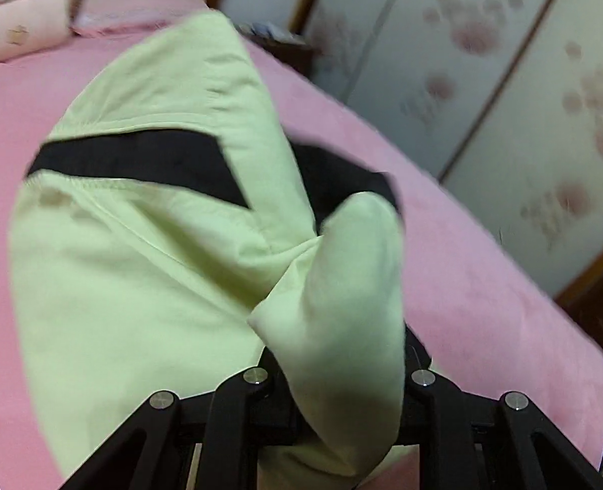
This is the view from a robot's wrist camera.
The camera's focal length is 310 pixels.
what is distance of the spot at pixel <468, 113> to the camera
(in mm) 975
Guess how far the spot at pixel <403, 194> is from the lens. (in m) 0.490
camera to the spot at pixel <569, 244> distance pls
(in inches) 30.3
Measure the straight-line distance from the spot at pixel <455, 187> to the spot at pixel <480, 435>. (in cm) 123.0
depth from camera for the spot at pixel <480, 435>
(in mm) 60
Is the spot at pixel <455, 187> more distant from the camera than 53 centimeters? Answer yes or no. Yes.
